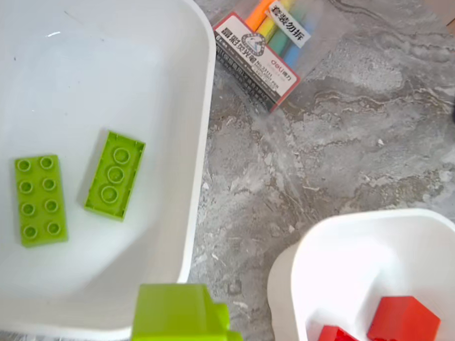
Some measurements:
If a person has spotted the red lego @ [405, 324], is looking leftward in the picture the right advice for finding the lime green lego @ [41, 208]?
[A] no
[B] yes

[B] yes

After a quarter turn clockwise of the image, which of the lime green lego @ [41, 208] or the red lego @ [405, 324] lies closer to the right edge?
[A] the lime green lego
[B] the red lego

[A] the lime green lego

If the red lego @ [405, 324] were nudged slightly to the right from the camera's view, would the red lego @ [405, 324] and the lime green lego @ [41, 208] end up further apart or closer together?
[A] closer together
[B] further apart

[B] further apart

